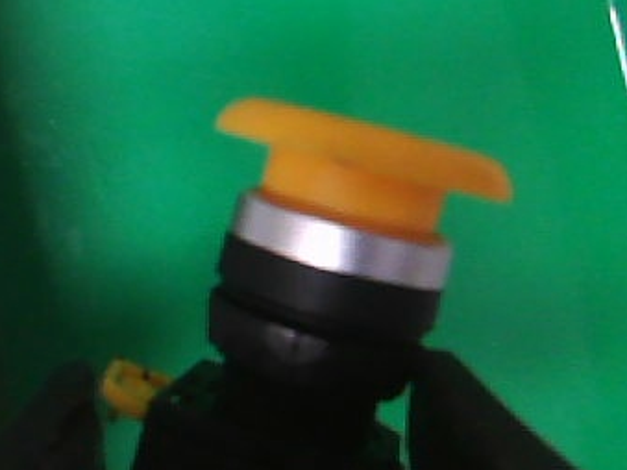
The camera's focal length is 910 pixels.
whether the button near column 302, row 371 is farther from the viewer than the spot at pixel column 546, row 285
nope
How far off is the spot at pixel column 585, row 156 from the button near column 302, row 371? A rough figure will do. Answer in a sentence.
The Euclidean distance from the button near column 302, row 371 to the spot at pixel column 585, row 156 measures 16 centimeters.
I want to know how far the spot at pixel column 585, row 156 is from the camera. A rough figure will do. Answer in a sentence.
From where the picture was taken, the spot at pixel column 585, row 156 is about 24 centimeters away.
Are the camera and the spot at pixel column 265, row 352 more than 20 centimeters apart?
nope
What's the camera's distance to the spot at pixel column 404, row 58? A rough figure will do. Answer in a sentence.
From where the picture was taken, the spot at pixel column 404, row 58 is about 23 centimeters away.
